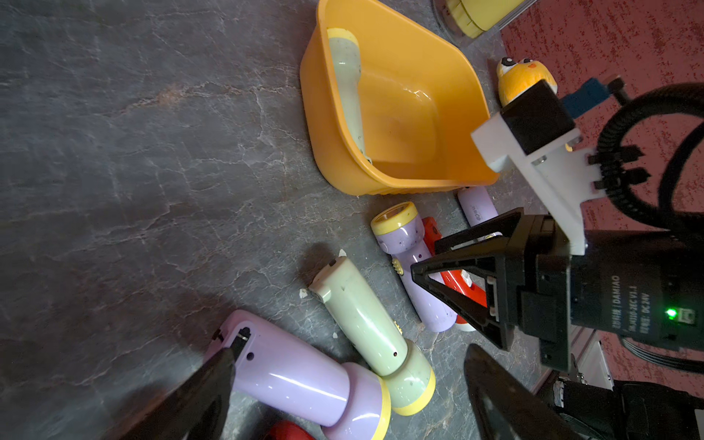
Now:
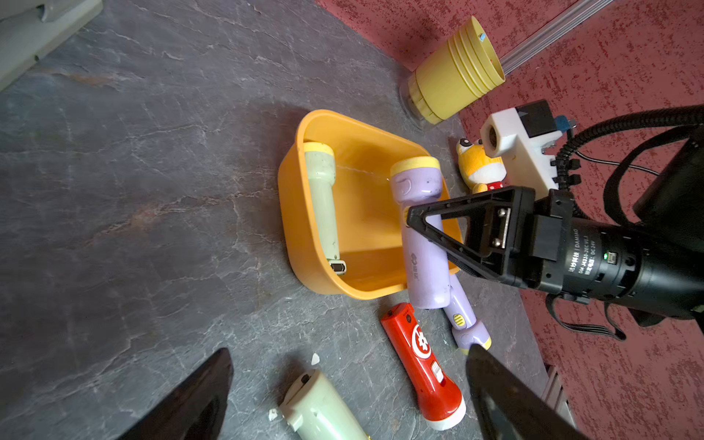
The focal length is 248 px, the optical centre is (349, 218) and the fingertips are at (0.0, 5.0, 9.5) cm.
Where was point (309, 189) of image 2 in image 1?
[334, 77]
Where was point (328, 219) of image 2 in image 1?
[354, 112]
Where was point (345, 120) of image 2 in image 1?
[371, 1]
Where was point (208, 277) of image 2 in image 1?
[236, 162]
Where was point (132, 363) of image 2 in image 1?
[173, 226]
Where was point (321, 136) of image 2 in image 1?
[344, 22]
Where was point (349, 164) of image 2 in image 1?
[375, 71]
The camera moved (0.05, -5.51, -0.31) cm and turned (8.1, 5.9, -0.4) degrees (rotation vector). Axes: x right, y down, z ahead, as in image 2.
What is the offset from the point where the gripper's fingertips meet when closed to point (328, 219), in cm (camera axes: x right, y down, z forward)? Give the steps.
Match in image 1: (354, 112)
Lens distortion: small, but non-square pixels can throw off triangulation
Depth ≈ 22.6 cm
Right of the camera = (x − centre x) × depth ÷ focal length = (328 − 349) × 22.6 ÷ 248 = -1.9 cm
Down from the camera = (y − centre y) × depth ÷ focal length = (219 − 218) × 22.6 ÷ 248 = 0.1 cm
From the fingertips = (right, down, depth) − fingertips = (-1.9, 0.1, 22.6) − (0.0, 5.0, 9.5) = (-1.9, -4.9, 13.1) cm
Is that point where the fingertips would close? no
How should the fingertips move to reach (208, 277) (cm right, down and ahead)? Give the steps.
Match in image 1: (236, 162)
Lens distortion: small, but non-square pixels can throw off triangulation
Depth ≈ 18.4 cm
Right of the camera ≈ -10.5 cm
Down from the camera ≈ 4.1 cm
From the fingertips = (right, down, depth) − fingertips = (-10.5, 4.1, 18.4) − (0.0, 5.0, 9.5) = (-10.5, -0.9, 8.9) cm
Is that point where the fingertips would close? no
